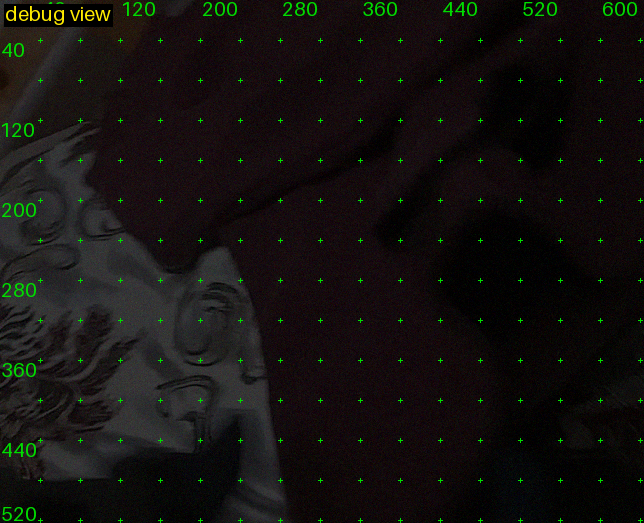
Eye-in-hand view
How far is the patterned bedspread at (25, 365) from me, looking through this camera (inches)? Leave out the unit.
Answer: 14.3
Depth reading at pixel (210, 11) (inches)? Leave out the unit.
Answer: 17.2
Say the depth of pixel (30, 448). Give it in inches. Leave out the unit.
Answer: 11.0
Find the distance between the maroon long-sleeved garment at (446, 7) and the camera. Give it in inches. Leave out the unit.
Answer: 9.5
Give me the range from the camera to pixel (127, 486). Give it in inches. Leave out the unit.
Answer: 3.6
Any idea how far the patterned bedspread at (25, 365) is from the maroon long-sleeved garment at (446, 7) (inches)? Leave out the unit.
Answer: 11.7
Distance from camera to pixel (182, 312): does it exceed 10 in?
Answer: Yes
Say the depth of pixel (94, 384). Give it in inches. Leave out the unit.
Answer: 13.3
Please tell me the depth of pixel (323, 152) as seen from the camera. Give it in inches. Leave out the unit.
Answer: 10.6
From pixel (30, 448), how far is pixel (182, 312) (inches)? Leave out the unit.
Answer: 4.1
